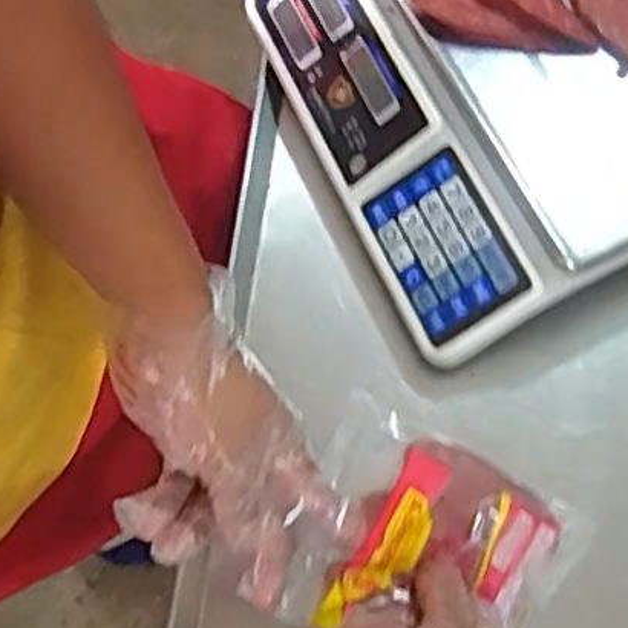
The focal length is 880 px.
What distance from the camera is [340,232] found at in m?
0.633

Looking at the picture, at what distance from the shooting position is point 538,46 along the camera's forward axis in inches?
22.76

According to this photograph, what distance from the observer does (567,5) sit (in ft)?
1.871

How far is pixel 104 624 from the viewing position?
1.354 metres

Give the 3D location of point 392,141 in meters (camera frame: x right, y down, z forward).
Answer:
(0.055, -0.121, 0.607)

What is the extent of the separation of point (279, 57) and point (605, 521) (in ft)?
1.302

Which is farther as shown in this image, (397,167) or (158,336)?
(397,167)

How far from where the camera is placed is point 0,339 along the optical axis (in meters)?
0.524

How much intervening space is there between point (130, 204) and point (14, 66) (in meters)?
0.088

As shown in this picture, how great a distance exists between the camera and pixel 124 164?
0.464 m

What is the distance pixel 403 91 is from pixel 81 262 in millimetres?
249

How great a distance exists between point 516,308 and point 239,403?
180 millimetres

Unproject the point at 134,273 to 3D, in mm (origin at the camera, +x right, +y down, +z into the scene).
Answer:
(-93, -23, 480)

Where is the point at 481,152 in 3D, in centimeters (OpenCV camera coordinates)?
(11.2, -10.8, 57.5)

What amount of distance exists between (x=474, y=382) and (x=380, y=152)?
17.2 centimetres

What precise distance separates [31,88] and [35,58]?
15mm

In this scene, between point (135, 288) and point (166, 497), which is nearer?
point (135, 288)

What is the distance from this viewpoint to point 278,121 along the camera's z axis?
0.661m

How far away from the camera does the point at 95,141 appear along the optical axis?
46.2 cm

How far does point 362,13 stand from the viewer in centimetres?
60.9

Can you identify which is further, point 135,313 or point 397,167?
point 397,167
